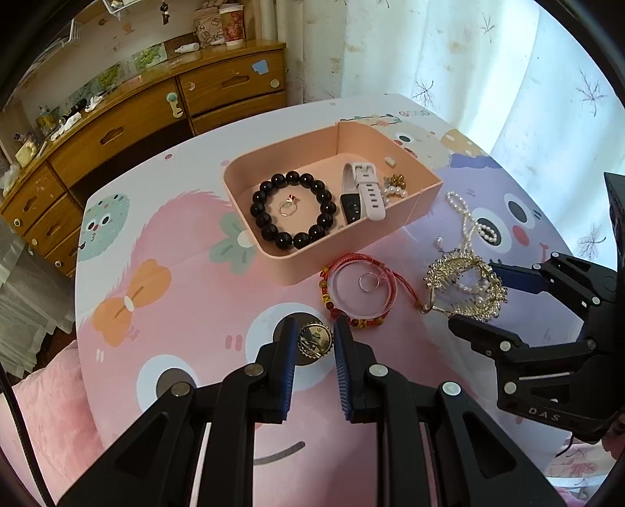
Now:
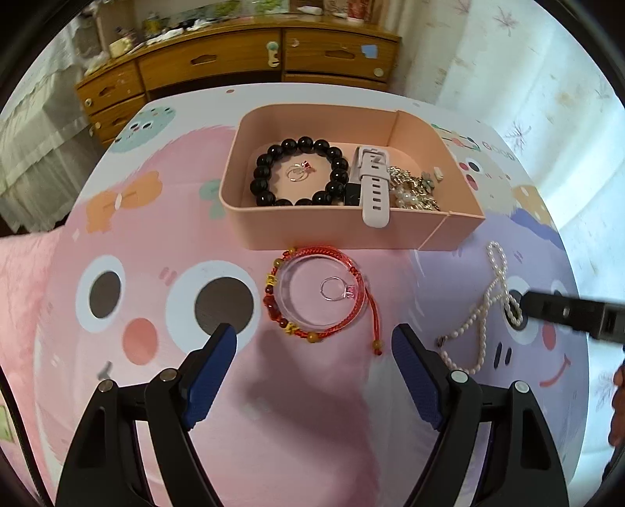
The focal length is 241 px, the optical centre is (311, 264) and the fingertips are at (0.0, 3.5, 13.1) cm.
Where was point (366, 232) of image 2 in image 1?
[370, 230]
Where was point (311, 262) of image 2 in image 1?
[343, 271]
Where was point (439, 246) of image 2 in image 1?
[417, 215]
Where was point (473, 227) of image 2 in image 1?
[437, 192]
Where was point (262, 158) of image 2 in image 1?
[254, 208]
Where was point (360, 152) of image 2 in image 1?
[353, 169]
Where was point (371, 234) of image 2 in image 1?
[373, 230]
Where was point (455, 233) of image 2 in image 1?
[426, 202]
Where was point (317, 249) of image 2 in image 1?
[344, 259]
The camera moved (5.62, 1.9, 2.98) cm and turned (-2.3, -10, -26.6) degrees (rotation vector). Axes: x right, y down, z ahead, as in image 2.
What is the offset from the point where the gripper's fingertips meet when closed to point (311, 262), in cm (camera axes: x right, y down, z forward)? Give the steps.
Match in image 1: (343, 271)
Lens distortion: small
Corrected for the turn = (343, 271) rotated by (2.3, 10, 26.6) degrees = (381, 286)
Parallax in x = 381 - 311 = 70 px
Pixels from centre = 381 - 311 = 70 px
Depth = (focal length × move right - pixels from centre × move ahead) / parallax = (241 × 5.62 - 70 × 2.98) / 70 = (1354.42 - 208.6) / 70 = 1145.82 / 70 = 16.4 cm
Right of the camera = (x - centre x) × depth / focal length = (311 - 311) × 16.4 / 241 = 0.0 cm
Down from the camera = (y - centre y) × depth / focal length = (262 - 264) × 16.4 / 241 = -0.1 cm
From the fingertips = (right, down, depth) - fingertips = (0.0, -0.1, 16.4) - (0.0, 3.5, 13.1) = (0.0, -3.6, 3.3) cm
Would closing now pinch that exact spot? no
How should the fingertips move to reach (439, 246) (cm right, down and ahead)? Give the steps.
Match in image 1: (417, 215)
Lens distortion: large, but it has little effect on this depth
Corrected for the turn = (417, 215) rotated by (2.3, 10, 26.6) degrees = (486, 269)
Parallax in x = 486 - 439 = 47 px
Pixels from centre = 486 - 311 = 175 px
Depth = (focal length × move right - pixels from centre × move ahead) / parallax = (241 × 5.62 - 175 × 2.98) / 47 = (1354.42 - 521.5) / 47 = 832.92 / 47 = 17.7 cm
Right of the camera ≈ 10.5 cm
Down from the camera ≈ -1.4 cm
From the fingertips = (right, down, depth) - fingertips = (10.5, -1.4, 17.7) - (0.0, 3.5, 13.1) = (10.5, -4.9, 4.6) cm
Would closing now pinch that exact spot? no
